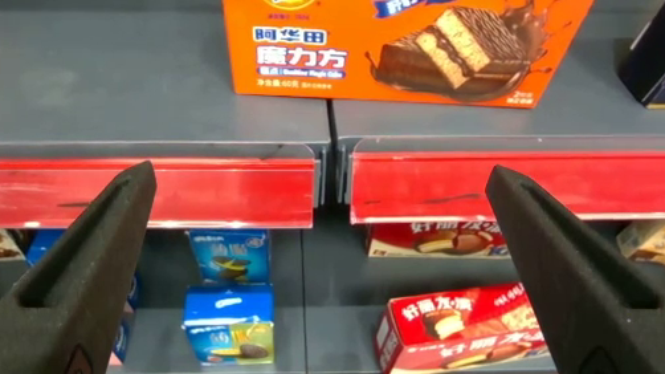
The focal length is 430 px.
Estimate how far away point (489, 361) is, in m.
0.511
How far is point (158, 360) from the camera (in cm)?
55.1
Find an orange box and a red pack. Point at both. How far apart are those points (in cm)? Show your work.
Orange box: pixel (432, 27), depth ≈ 21.2 cm
Red pack: pixel (456, 329), depth ≈ 46.6 cm
Difference across the image ≈ 25.4 cm
Depth difference = 46.6 - 21.2 = 25.4 cm
Distance = √(difference across the image² + depth difference²) = √(25.4² + 25.4²) = 35.9 cm
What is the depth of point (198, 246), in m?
0.496
